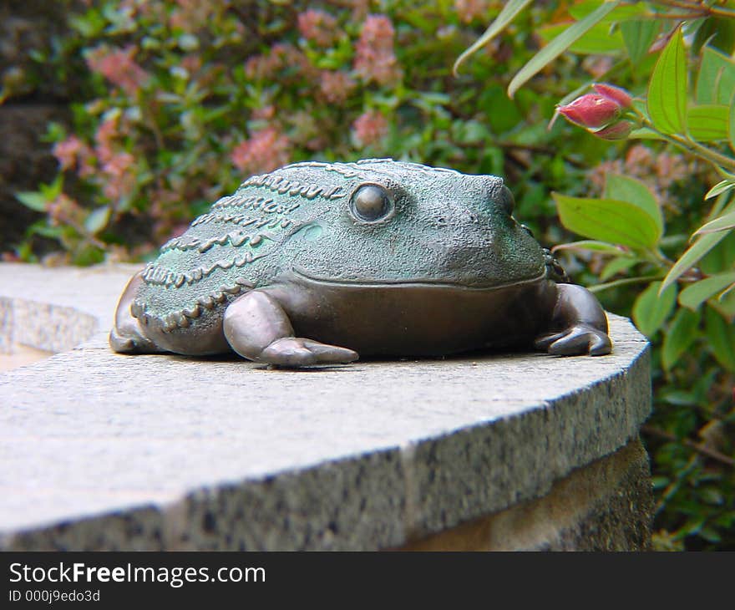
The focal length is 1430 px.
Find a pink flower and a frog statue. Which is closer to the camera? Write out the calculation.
Pink flower: pixel (377, 52), depth ≈ 100.4 cm
Frog statue: pixel (356, 271), depth ≈ 59.7 cm
Comparison: 59.7 < 100.4
Answer: frog statue
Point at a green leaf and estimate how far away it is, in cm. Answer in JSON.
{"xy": [608, 221], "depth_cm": 67.1}
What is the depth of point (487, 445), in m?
0.490
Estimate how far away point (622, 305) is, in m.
0.971
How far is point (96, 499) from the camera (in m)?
0.431
